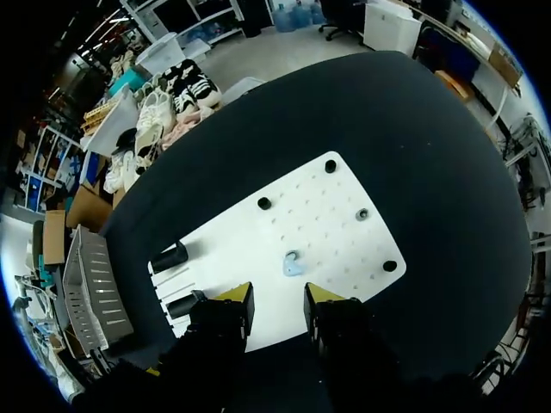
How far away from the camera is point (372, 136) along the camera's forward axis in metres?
0.196

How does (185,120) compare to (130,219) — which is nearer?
(130,219)

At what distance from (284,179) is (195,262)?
143mm

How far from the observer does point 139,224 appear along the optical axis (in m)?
0.241

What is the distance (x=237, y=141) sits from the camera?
0.755 feet

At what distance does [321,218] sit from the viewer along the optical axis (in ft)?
0.592

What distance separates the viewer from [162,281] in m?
0.202

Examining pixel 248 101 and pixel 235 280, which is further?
pixel 248 101

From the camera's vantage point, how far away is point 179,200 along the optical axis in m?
0.230

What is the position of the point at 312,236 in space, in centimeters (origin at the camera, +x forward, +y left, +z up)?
(17.9, -3.3, -2.0)

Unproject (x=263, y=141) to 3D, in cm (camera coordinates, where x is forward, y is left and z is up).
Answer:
(22.2, 2.1, 9.7)

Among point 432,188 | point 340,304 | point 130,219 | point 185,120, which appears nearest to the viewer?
point 340,304

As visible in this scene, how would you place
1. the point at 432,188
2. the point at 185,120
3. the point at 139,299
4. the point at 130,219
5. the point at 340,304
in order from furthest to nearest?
the point at 185,120 → the point at 130,219 → the point at 139,299 → the point at 432,188 → the point at 340,304

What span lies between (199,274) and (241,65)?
2106 millimetres

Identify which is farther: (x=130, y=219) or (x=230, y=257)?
(x=130, y=219)

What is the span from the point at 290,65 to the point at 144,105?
138.0cm

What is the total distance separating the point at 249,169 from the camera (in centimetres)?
21.7

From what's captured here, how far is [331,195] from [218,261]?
5.65 inches

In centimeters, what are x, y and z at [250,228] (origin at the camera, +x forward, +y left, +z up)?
(19.2, 3.1, -1.3)

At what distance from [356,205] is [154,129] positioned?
74.3 centimetres

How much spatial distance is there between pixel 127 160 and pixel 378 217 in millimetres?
911

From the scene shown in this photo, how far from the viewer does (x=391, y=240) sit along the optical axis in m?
0.162

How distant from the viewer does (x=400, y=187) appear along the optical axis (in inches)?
6.98
